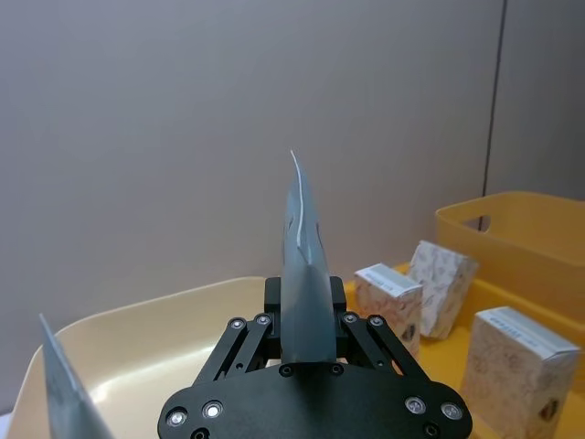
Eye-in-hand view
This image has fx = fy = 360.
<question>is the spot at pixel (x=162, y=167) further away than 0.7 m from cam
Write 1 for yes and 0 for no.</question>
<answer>0</answer>
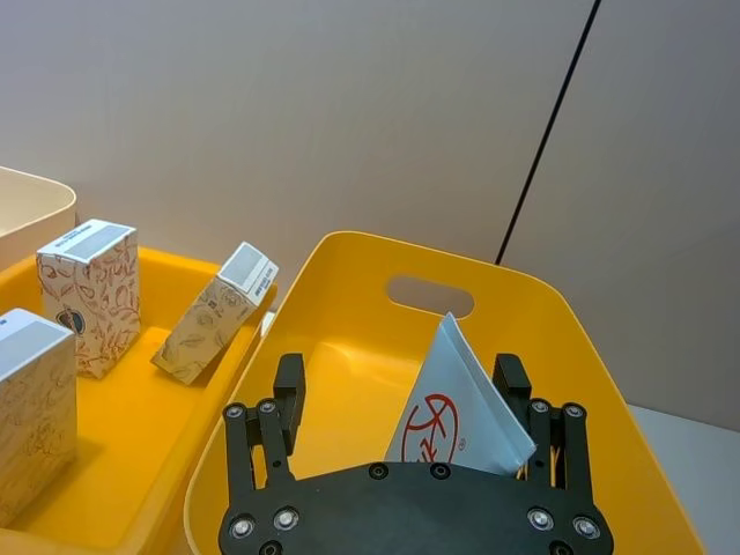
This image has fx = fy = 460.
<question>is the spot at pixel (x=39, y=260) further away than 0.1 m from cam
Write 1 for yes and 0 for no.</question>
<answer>1</answer>
